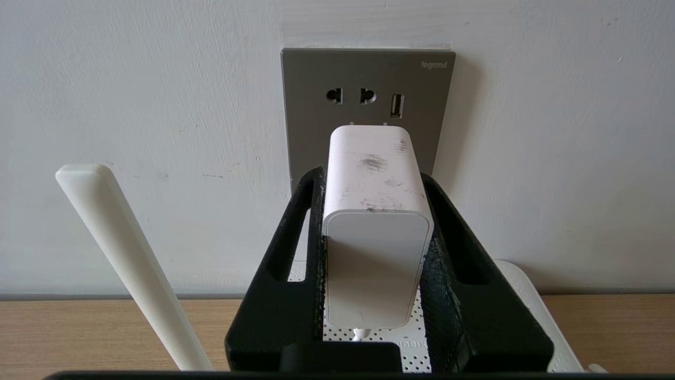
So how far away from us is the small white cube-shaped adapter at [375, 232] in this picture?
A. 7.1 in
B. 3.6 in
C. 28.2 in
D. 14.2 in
B
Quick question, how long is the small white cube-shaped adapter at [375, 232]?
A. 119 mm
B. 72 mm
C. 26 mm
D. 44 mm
B
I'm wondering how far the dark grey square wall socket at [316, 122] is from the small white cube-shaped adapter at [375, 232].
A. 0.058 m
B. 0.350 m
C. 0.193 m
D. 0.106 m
D
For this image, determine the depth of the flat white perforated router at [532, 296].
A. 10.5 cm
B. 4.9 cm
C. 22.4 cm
C
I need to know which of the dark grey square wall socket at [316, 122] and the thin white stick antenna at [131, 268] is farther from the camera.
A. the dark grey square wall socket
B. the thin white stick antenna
A
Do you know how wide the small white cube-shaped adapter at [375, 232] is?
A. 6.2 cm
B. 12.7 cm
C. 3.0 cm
C
